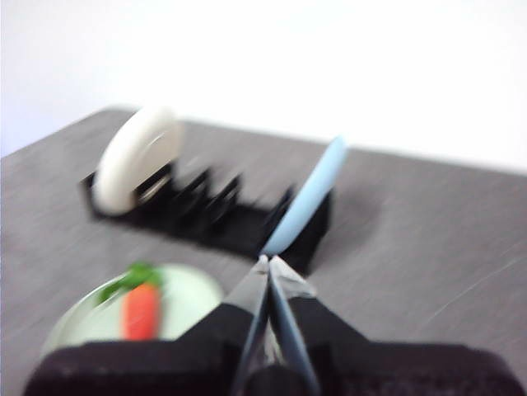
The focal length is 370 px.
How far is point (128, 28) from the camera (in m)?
0.90
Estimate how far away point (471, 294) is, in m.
0.49
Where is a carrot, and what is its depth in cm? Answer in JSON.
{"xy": [140, 317], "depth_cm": 43.7}
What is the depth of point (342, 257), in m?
0.56
